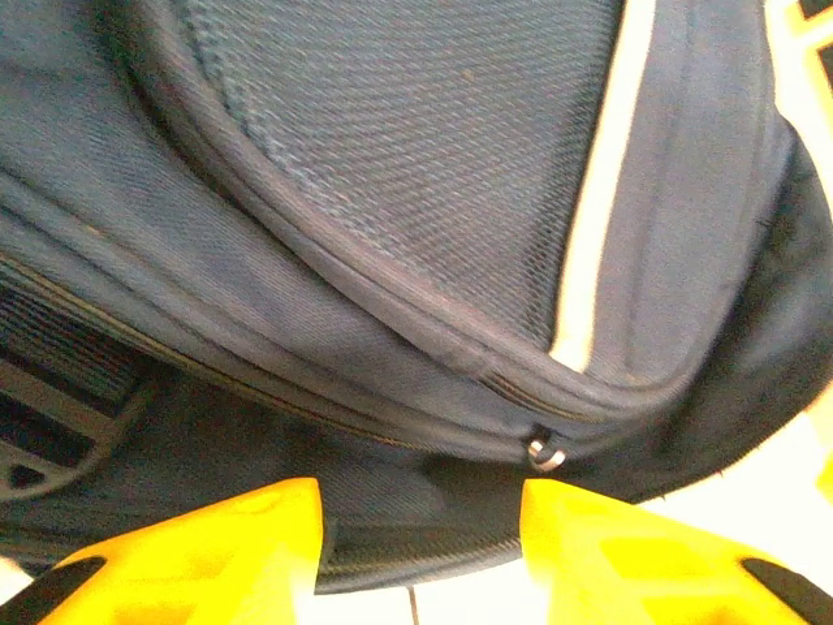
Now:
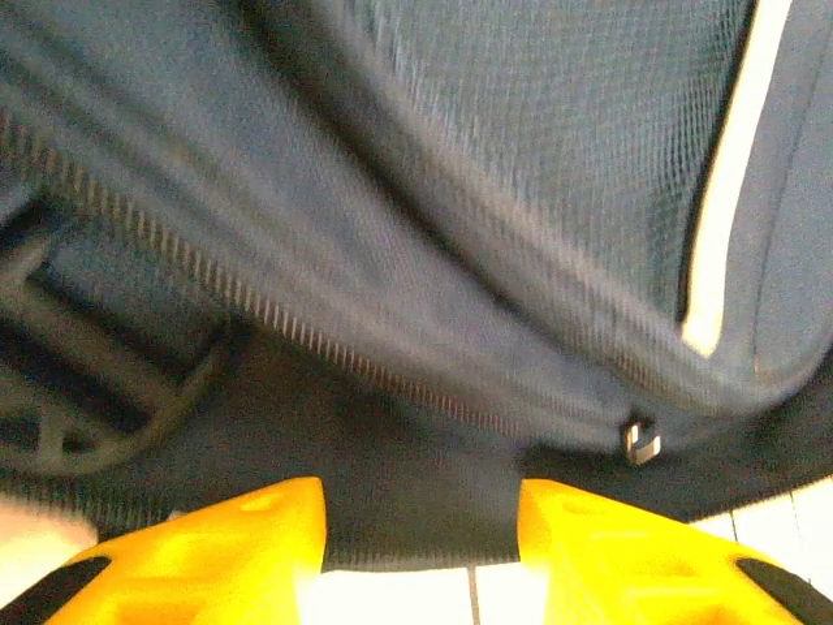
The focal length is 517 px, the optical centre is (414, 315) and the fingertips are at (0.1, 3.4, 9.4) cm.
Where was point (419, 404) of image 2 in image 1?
[336, 430]
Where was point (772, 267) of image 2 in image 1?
[644, 291]
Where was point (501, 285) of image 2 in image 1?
[390, 324]
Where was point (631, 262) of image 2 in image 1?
[508, 298]
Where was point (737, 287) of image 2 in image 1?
[607, 311]
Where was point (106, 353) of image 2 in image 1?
[42, 397]
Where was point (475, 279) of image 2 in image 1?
[371, 320]
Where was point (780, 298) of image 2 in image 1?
[652, 318]
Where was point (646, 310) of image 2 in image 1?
[512, 340]
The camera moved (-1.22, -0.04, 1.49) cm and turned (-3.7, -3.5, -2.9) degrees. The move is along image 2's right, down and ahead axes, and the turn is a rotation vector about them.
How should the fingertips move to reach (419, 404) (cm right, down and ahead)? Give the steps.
In image 1: (336, 430)
Lens distortion: small
Corrected for the turn = (336, 430) rotated by (3.7, 3.5, 2.9) degrees = (364, 391)
Shift in x = 364 - 419 = -55 px
Pixels from centre = 364 - 414 = -50 px
Depth = (focal length * move right - pixels from centre * move ahead) / shift = (517 * (-1.22) - (-50) * 1.49) / (-55) = (-630.74 - (-74.5)) / (-55) = -556.24 / (-55) = 10.1 cm
Right of the camera = (x - centre x) * depth / focal length = (419 - 414) * 10.1 / 517 = 0.1 cm
Down from the camera = (y - centre y) * depth / focal length = (404 - 315) * 10.1 / 517 = 1.7 cm
From the fingertips = (right, down, depth) - fingertips = (0.1, 1.7, 10.1) - (0.1, 3.4, 9.4) = (0.0, -1.7, 0.7) cm
Would closing now pinch that exact spot? maybe
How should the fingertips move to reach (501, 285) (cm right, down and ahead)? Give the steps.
In image 1: (390, 324)
Lens distortion: small
Corrected for the turn = (390, 324) rotated by (3.7, 3.5, 2.9) degrees = (422, 290)
Shift in x = 422 - 501 = -79 px
Pixels from centre = 422 - 414 = 8 px
Depth = (focal length * move right - pixels from centre * move ahead) / shift = (517 * (-1.22) - 8 * 1.49) / (-79) = (-630.74 - 11.92) / (-79) = -642.66 / (-79) = 8.1 cm
Right of the camera = (x - centre x) * depth / focal length = (501 - 414) * 8.1 / 517 = 1.4 cm
Down from the camera = (y - centre y) * depth / focal length = (285 - 315) * 8.1 / 517 = -0.5 cm
From the fingertips = (right, down, depth) - fingertips = (1.4, -0.5, 8.1) - (0.1, 3.4, 9.4) = (1.3, -3.9, -1.3) cm
Would closing now pinch that exact spot? no
